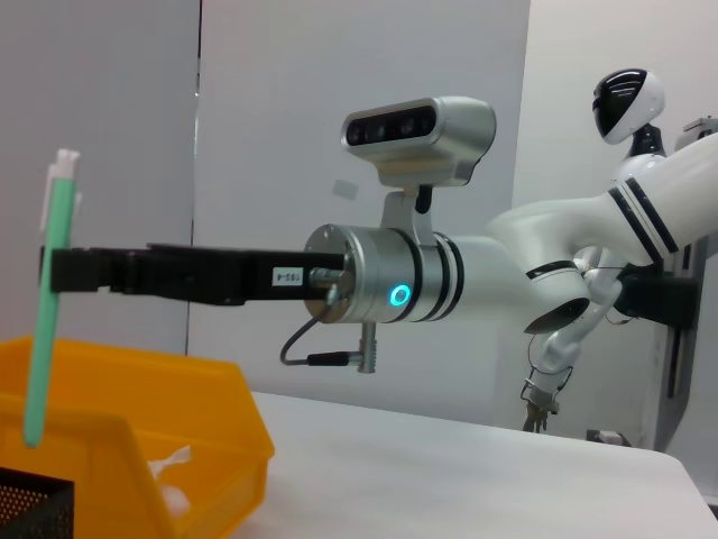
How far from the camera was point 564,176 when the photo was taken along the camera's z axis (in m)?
2.482

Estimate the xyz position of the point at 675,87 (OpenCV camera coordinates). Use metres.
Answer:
(1.114, -0.638, 2.372)

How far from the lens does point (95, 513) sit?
1.298ft

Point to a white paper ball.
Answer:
(175, 500)

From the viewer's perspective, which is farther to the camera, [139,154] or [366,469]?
[139,154]

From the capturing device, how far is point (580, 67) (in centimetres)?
242.1

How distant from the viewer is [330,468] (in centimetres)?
63.4

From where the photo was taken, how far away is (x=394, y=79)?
839 millimetres

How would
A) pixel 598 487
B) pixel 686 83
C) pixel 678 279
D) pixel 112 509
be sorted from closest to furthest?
pixel 112 509, pixel 598 487, pixel 678 279, pixel 686 83

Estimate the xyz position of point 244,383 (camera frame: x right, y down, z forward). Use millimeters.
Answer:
(-80, 83, 510)

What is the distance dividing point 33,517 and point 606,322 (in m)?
2.421

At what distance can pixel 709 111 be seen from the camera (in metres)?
2.360

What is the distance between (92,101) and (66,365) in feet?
0.960

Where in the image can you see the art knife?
(49,314)

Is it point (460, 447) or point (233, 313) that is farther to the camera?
point (233, 313)

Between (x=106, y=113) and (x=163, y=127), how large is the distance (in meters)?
0.127

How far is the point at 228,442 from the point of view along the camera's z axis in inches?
20.03

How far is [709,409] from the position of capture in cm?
189.3

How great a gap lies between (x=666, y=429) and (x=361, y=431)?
1524mm

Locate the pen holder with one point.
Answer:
(33,505)
